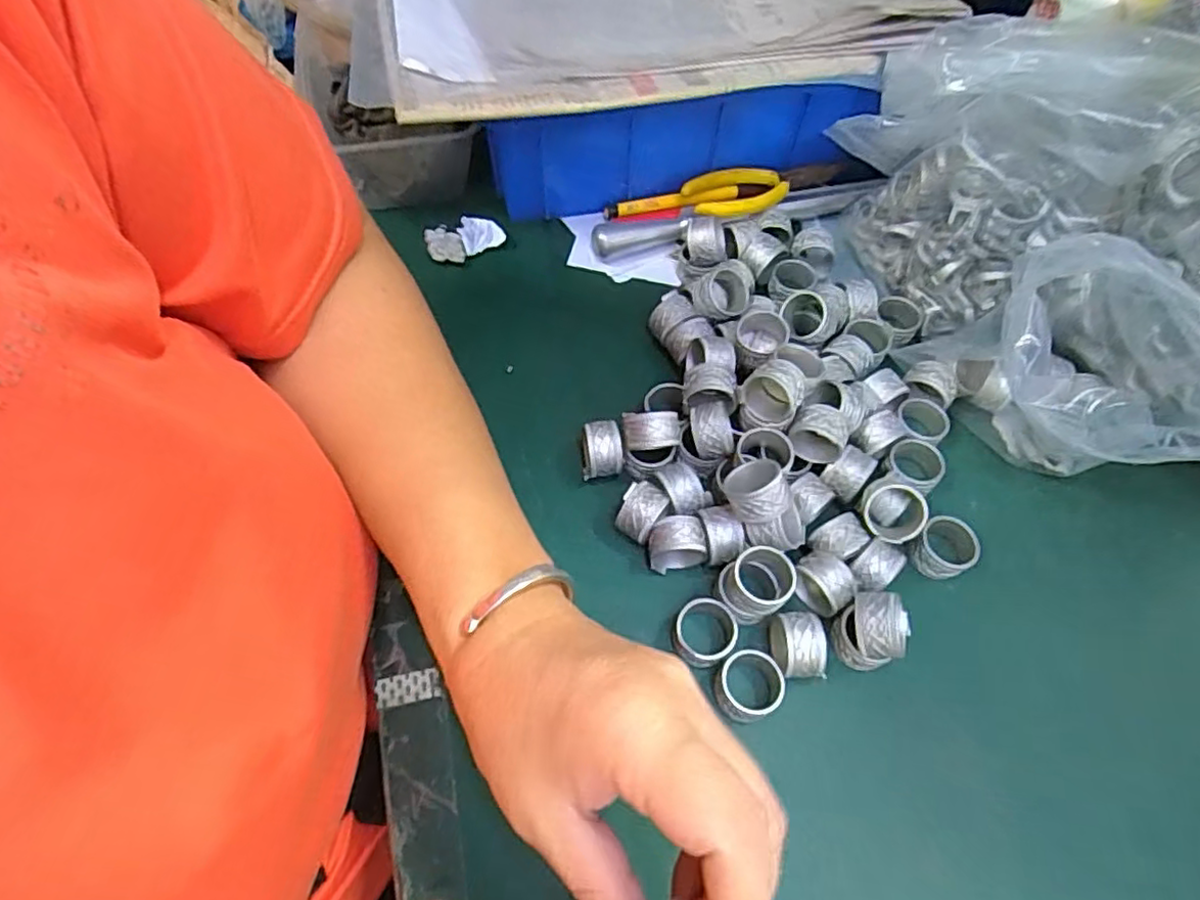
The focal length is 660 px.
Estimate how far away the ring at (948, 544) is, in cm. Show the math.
Endpoints: (907, 550), (981, 550)
Physical size ≈ 3.6 cm
Size in the image = 981 - 907 = 74 px
Distance = focal length * physical size / size in the image = 660 * 3.6 / 74 = 32.1 cm
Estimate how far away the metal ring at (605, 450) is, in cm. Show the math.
Endpoints: (602, 420), (602, 478)
Physical size ≈ 3.0 cm
Size in the image = 478 - 420 = 58 px
Distance = focal length * physical size / size in the image = 660 * 3.0 / 58 = 34.1 cm
